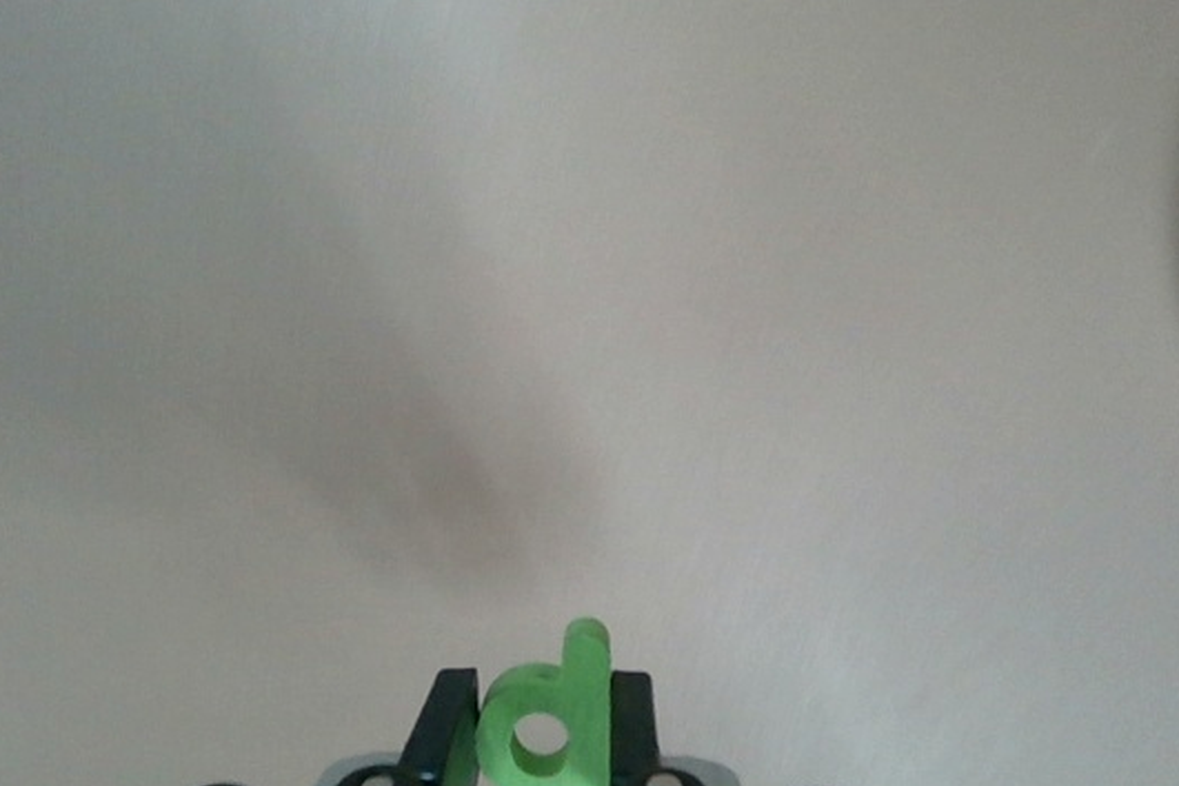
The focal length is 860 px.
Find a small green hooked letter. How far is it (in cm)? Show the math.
Pixel: (571, 691)
Endpoints: (482, 710), (609, 710)
Size in pixels = 609 − 482 = 127 px
Actual size ≈ 2.2 cm
Depth = focal length × actual size ÷ size in pixels = 860 × 2.2 ÷ 127 = 14.9 cm
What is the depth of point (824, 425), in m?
0.221
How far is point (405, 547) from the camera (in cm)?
21.6
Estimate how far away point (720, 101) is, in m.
0.213
